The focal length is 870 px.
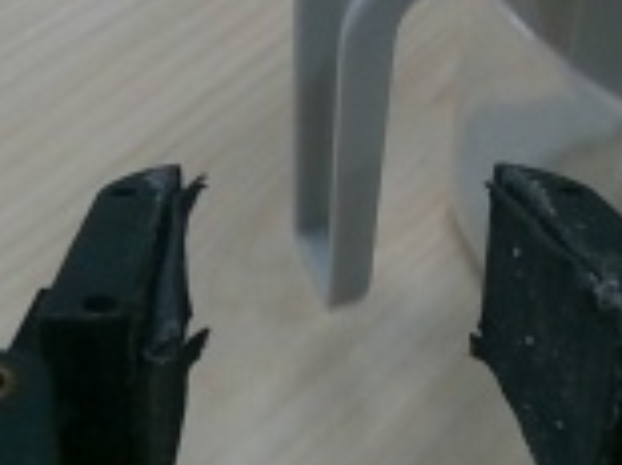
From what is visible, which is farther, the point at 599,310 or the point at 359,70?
the point at 359,70

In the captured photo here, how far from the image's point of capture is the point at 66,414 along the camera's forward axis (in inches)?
2.95

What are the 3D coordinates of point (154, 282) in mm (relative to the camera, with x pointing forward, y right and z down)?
(83, -15, 5)

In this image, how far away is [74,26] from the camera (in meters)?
0.259

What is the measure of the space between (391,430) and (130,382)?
96mm

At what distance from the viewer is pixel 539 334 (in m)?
0.092

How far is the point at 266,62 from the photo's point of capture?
0.789 feet

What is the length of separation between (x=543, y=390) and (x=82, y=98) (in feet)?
0.575

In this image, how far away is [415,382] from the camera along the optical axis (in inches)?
6.68

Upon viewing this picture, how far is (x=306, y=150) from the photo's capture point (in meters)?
0.134

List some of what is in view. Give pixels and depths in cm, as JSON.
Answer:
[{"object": "side handle", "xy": [331, 70], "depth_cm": 12.3}]

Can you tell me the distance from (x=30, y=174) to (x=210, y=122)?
0.156 feet

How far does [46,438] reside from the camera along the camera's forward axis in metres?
0.063

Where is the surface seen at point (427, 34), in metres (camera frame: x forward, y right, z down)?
(0.244, 0.033, -0.056)

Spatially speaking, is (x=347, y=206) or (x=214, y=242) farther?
(x=214, y=242)

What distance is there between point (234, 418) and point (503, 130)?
0.097 m

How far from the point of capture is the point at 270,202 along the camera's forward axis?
0.204 m
